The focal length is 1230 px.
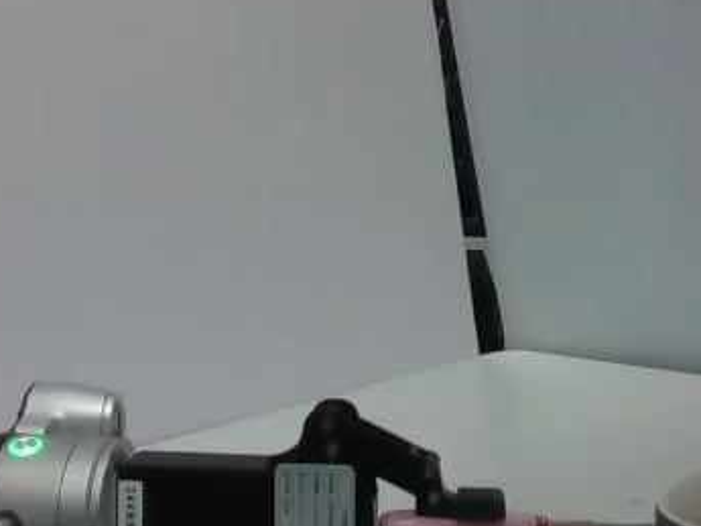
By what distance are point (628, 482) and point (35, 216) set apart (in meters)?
0.437

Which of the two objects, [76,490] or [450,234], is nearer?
[76,490]

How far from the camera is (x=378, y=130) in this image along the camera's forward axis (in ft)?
3.117

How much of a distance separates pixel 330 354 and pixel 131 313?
0.161 m

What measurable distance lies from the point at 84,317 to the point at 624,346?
15.16 inches

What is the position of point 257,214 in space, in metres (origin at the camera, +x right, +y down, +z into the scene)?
(-0.069, -0.036, 0.908)

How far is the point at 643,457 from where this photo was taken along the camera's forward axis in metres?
0.662

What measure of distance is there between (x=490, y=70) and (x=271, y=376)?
11.47 inches

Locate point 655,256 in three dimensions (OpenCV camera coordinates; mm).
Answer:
(208, -4, 839)

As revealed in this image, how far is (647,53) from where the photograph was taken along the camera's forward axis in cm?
80.2

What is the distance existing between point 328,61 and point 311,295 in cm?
17.6

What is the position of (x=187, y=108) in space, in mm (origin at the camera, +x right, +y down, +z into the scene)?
(-115, -109, 879)

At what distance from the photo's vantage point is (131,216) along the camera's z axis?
86.5 cm

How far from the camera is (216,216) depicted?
0.893 m

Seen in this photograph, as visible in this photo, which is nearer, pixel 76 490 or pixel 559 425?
pixel 76 490

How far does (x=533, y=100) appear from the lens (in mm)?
917

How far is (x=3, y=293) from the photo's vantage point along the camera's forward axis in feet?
2.720

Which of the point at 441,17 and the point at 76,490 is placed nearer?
the point at 76,490

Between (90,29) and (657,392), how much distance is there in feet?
1.475

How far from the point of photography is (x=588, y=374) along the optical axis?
0.881 m

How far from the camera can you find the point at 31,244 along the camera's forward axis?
0.836 meters
